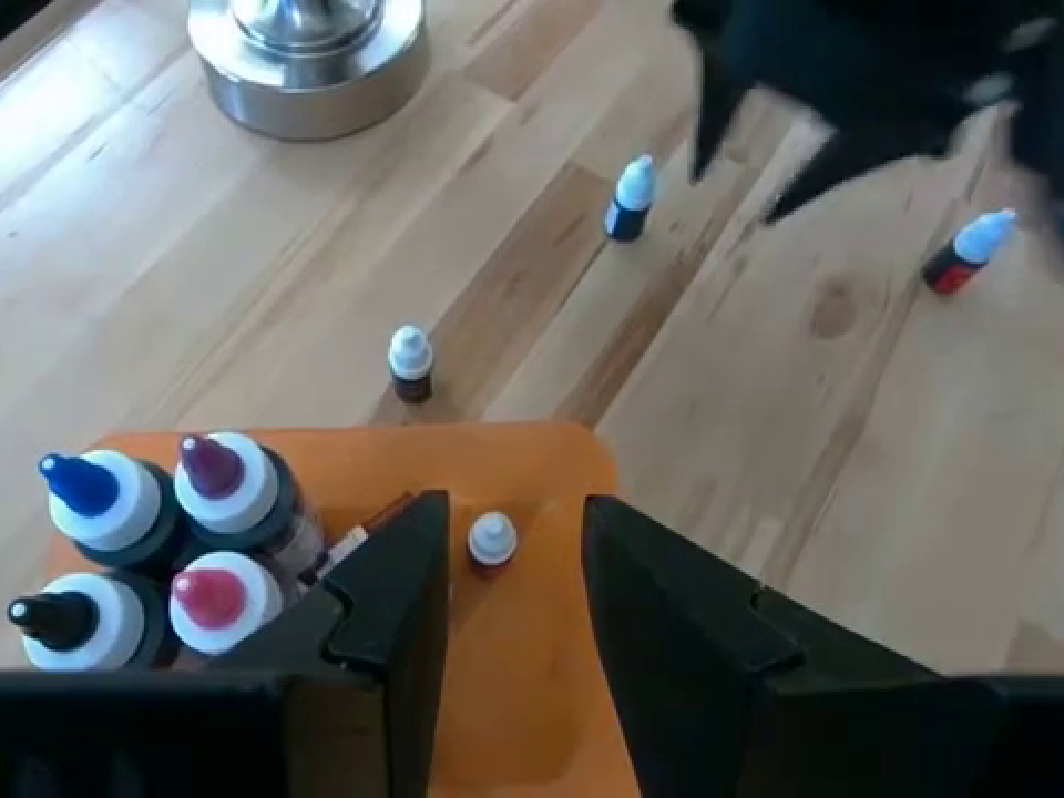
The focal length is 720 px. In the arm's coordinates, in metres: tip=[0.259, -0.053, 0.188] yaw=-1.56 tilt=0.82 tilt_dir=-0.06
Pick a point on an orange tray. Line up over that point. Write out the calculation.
Orange tray: at (546, 477)
Going straight down, the gripper lands at: (456, 675)
Gap right in the picture ≈ 0.039 m
Gap up in the picture ≈ 0.081 m
Picture right, in the arm's axes = (cos(yaw), sin(yaw)) = (cos(-1.56), sin(-1.56)) = (0.011, -1.000)
Picture up, in the arm's axes = (-sin(yaw), cos(yaw)) = (1.000, 0.011)
Move = gap right * picture right + gap up * picture up = 0.039 * (0.011, -1.000) + 0.081 * (1.000, 0.011) = (0.081, -0.038) m
New position = tip + move = (0.259, -0.053) + (0.081, -0.038) = (0.340, -0.091) m
Distance to move = sqrt(0.081^2 + (-0.038)^2) = 0.089 m
Lined up to begin with (within 0.02 m)? 0.089 >= 0.02, so no
